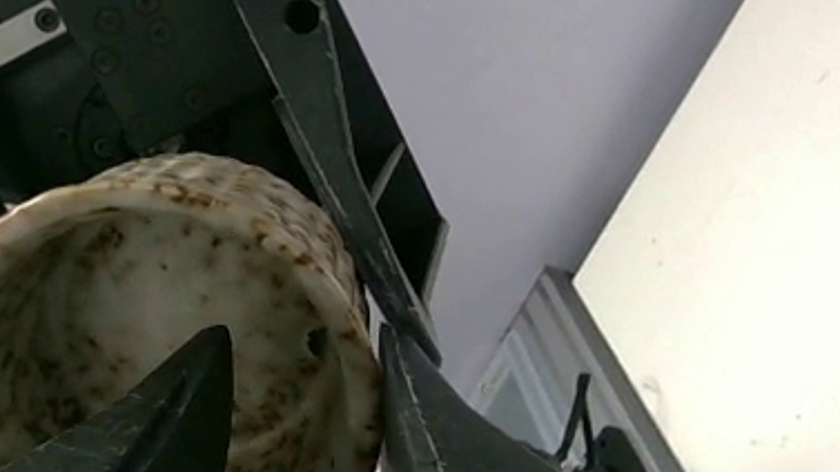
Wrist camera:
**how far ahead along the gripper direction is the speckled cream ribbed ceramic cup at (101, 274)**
It's 1.7 centimetres.

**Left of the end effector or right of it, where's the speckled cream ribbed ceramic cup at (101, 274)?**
From what I can see, left.

